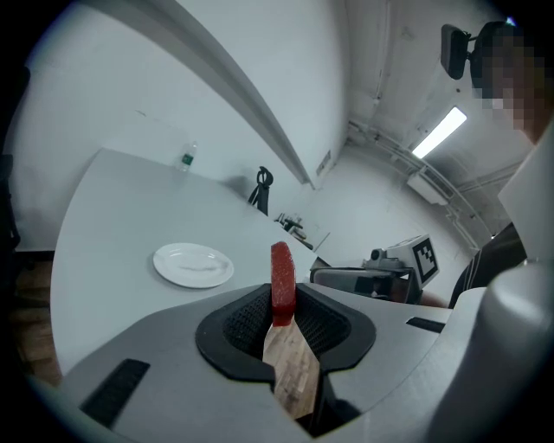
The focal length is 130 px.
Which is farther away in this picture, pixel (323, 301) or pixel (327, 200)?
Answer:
pixel (327, 200)
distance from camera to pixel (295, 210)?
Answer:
3.04 m
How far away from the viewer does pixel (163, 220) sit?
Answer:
0.29 m
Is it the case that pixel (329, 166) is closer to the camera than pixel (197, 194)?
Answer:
nope
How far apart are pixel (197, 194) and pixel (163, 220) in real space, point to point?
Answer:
0.33 m
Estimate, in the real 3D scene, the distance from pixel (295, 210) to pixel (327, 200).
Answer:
0.83 m
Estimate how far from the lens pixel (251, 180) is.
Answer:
1.40 m
